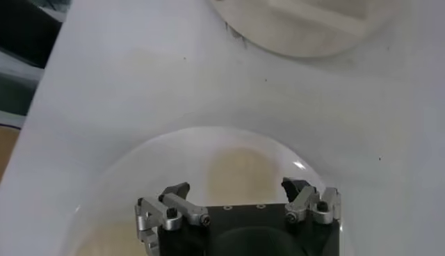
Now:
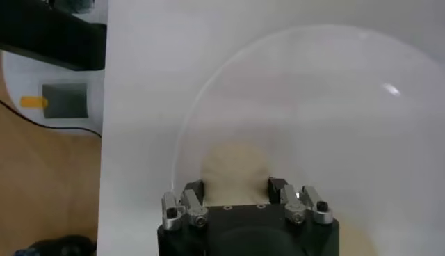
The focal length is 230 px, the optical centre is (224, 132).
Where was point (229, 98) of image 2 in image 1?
[146, 168]
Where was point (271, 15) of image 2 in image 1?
[209, 97]
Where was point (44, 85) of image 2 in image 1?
out of view
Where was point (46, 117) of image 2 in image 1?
out of view
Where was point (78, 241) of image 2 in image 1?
out of view
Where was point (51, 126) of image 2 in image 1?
out of view
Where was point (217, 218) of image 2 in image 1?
on the gripper
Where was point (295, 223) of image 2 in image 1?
on the gripper
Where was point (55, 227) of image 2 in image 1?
out of view
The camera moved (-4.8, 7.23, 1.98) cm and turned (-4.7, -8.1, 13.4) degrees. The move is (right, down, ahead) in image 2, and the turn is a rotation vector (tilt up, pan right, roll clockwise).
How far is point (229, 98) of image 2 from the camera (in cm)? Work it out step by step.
In image 1: (146, 168)
Lens distortion: small
Without the rotation = (146, 168) rotated by (4.7, 8.1, -13.4) degrees = (189, 161)
Disparity in y = 161 - 98 = 63 px
Pixels from centre = 161 - 132 = 29 px
Depth = (focal length × move down - pixels from centre × move ahead) / disparity = (230 × 7.23 - 29 × 1.98) / 63 = (1662.9 - 57.42) / 63 = 1605.48 / 63 = 25.5 cm
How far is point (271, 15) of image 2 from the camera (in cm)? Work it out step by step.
In image 1: (209, 97)
Lens distortion: small
Without the rotation = (209, 97) rotated by (4.7, 8.1, -13.4) degrees = (231, 78)
Disparity in y = 78 - 15 = 63 px
Pixels from centre = 78 - 132 = -54 px
Depth = (focal length × move down - pixels from centre × move ahead) / disparity = (230 × 7.23 - (-54) × 1.98) / 63 = (1662.9 - (-106.92)) / 63 = 1769.82 / 63 = 28.1 cm
